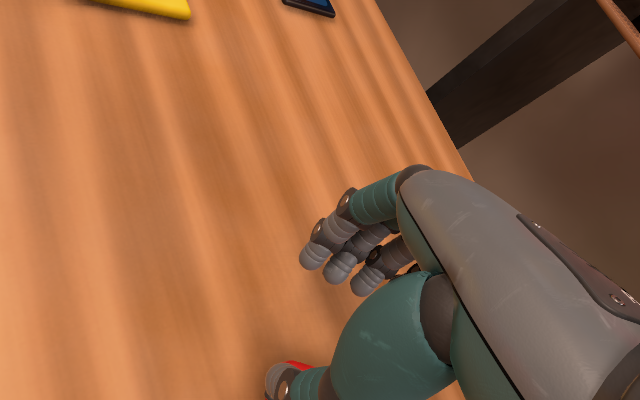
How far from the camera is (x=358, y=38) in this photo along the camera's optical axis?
1.437 ft

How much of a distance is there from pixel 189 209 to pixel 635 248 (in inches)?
49.68

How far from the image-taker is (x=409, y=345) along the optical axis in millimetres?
93

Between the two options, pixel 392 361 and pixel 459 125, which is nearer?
pixel 392 361

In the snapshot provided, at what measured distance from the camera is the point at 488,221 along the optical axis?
0.100m

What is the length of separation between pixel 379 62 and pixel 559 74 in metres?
0.699

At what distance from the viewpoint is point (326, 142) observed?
1.045 ft

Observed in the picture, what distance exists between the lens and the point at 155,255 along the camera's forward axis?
19.6cm

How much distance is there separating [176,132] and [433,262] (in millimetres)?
188

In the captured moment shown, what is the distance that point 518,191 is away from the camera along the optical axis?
1256 millimetres

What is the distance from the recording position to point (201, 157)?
0.784ft

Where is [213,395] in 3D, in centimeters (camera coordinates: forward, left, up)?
(18.2, 5.0, -9.2)

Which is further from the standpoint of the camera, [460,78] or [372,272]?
[460,78]

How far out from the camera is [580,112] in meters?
1.109

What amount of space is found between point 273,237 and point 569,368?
192mm

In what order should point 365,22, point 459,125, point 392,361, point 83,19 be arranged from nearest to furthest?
point 392,361 < point 83,19 < point 365,22 < point 459,125

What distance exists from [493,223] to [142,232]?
16.7 cm

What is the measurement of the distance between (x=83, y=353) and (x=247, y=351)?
2.93 inches

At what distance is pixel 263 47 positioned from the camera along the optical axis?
0.326 metres

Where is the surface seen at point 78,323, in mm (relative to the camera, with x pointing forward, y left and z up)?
(164, 103, -52)

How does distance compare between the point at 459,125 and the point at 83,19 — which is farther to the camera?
the point at 459,125

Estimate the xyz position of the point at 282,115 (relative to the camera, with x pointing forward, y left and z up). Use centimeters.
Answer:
(30.1, 2.9, 6.6)

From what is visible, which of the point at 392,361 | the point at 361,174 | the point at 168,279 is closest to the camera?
the point at 392,361
